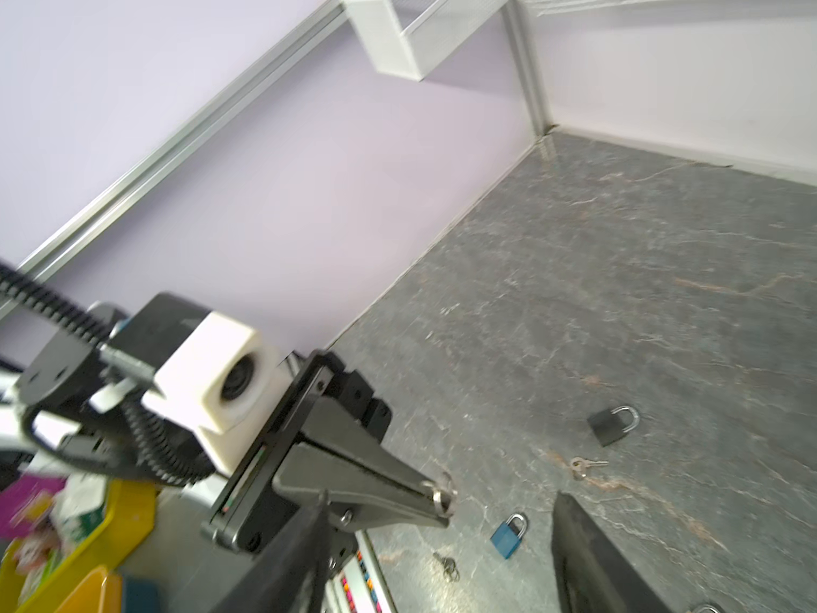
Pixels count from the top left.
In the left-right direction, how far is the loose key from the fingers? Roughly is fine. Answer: Right by 17 centimeters
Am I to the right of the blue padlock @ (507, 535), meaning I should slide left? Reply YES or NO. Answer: NO
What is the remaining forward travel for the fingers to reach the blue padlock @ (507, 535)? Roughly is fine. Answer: 19 centimeters
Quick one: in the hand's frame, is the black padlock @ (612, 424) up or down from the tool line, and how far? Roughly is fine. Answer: Down by 20 centimeters
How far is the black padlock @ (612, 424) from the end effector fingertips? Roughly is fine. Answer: 37 centimeters
